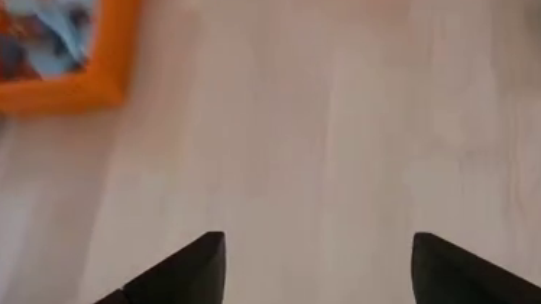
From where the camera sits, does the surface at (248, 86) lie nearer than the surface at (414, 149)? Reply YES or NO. NO
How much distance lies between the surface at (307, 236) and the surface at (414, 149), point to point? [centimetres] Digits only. 7.8
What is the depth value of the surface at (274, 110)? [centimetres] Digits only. 29.6
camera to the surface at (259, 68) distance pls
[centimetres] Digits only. 31.0
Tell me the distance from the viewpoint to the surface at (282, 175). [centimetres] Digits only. 27.8
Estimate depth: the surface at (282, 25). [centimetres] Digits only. 31.9
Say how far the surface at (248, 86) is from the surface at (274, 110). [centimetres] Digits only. 2.6
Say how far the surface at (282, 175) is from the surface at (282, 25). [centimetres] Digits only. 10.7
